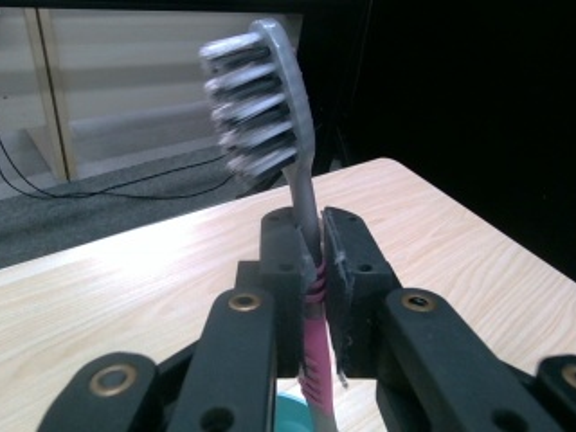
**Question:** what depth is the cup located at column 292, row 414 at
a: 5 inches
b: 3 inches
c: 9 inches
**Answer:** c

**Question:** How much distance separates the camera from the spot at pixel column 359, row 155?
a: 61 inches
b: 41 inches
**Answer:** a

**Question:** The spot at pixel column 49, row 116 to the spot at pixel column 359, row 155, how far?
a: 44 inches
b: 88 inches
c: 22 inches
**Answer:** a

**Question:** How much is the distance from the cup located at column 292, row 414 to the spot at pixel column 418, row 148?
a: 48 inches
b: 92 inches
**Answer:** a

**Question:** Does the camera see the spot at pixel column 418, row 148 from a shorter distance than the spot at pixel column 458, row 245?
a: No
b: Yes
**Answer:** a

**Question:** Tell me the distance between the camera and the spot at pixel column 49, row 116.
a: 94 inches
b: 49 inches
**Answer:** b

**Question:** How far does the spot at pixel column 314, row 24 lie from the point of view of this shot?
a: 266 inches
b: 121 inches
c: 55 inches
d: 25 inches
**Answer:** c

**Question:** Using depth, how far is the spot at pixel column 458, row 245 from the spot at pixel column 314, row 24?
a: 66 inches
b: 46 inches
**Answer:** b

